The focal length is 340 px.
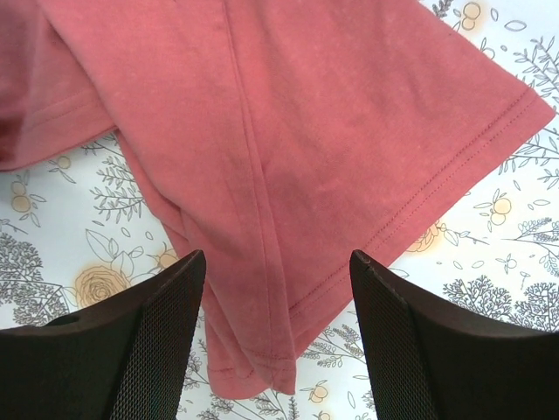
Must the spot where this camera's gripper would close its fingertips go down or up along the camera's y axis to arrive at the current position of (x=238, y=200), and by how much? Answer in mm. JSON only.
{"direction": "up", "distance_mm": 26}

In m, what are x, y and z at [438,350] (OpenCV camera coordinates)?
(0.031, 0.026, 0.066)

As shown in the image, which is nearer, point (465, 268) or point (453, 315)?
point (453, 315)

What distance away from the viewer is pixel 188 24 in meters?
0.174

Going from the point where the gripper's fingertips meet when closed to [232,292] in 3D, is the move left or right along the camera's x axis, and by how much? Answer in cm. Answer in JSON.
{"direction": "left", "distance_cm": 2.5}

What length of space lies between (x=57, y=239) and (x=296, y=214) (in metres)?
0.157

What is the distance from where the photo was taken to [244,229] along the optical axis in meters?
0.189

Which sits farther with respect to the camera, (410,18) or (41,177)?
(41,177)

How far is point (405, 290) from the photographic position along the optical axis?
9.7 centimetres

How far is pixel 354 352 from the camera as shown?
225 millimetres

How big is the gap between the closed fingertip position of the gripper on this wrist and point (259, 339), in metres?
0.063

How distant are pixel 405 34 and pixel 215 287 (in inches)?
6.82

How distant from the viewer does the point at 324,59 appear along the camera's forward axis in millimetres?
190

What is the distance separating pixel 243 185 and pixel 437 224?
0.388ft

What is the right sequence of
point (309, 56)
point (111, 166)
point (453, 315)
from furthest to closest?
1. point (111, 166)
2. point (309, 56)
3. point (453, 315)

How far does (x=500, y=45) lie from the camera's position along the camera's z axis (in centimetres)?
18.3

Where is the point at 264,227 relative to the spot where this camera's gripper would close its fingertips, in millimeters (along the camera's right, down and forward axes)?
(-7, -11, 44)

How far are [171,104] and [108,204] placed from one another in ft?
0.272

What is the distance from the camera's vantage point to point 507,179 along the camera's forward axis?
0.646 ft

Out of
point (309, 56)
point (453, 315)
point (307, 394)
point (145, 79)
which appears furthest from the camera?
point (307, 394)

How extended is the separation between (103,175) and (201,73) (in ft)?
0.298

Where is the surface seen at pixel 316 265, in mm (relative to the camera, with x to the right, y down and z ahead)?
(23, 32, 213)

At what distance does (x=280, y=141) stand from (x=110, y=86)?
92 mm

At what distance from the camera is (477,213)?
20.2 cm

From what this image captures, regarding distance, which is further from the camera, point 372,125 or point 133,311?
point 372,125

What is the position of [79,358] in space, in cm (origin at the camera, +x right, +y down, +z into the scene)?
(-3.4, 2.4, 5.7)

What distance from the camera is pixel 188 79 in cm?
17.7
